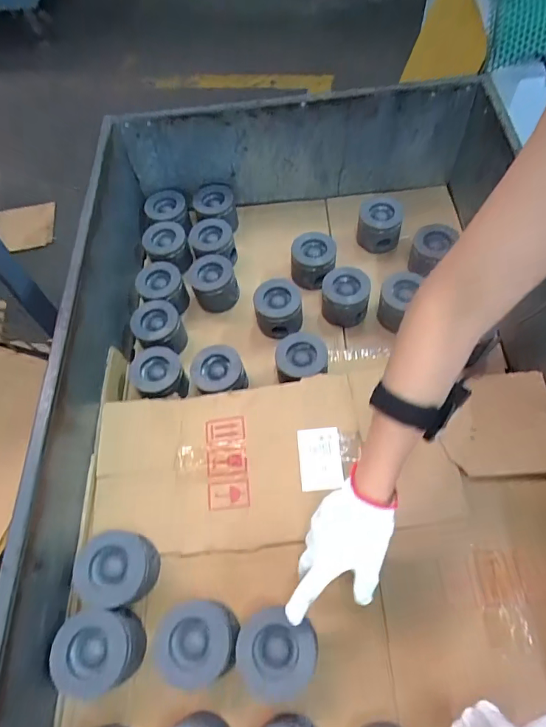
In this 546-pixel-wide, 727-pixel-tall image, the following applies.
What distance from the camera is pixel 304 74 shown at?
7.816ft

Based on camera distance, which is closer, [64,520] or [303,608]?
[303,608]

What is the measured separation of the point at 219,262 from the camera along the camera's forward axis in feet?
3.007

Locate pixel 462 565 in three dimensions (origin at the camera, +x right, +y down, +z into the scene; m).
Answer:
(0.257, 0.273, 0.612)

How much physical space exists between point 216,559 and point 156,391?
29.5 centimetres

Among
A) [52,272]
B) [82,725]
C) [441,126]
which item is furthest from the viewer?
[52,272]

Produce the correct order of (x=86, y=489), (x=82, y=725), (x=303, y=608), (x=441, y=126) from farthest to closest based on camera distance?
(x=441, y=126), (x=86, y=489), (x=82, y=725), (x=303, y=608)

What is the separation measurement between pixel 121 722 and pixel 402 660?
1.167ft

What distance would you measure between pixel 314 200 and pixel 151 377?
2.053ft

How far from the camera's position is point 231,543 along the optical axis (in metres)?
0.637

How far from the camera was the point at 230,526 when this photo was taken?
64.7 cm

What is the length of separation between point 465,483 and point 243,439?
1.102 feet

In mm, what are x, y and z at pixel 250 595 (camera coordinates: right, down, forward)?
(-30, 311, 604)

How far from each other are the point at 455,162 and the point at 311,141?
340mm

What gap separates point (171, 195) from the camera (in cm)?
100.5

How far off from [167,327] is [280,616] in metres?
0.548

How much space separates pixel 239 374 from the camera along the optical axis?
0.801m

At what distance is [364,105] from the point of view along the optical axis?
0.967 meters

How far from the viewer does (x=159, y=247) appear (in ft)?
3.100

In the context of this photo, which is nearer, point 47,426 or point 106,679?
point 106,679

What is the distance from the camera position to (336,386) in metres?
0.724

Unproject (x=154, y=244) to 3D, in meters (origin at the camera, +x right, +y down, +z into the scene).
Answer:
(-0.249, -0.250, 0.949)

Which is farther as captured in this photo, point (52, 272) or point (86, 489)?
point (52, 272)
